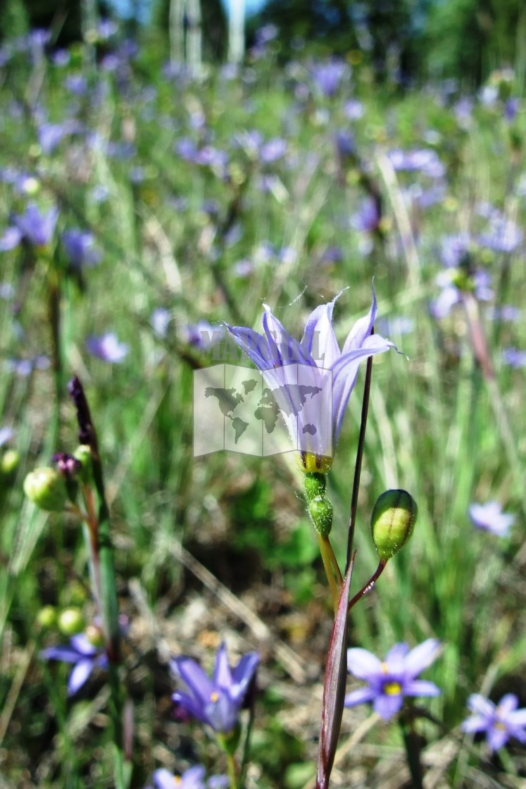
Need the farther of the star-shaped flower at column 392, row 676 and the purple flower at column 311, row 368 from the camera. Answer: That's the star-shaped flower.
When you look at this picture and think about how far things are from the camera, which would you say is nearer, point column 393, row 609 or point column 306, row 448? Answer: Point column 306, row 448.
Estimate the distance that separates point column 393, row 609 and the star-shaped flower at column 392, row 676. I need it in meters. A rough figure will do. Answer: Close to 0.04m.
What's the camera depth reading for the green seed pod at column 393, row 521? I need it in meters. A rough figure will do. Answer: It's roughly 0.11m from the lens.
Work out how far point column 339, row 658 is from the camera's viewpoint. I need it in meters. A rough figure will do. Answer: Estimated at 0.10m.
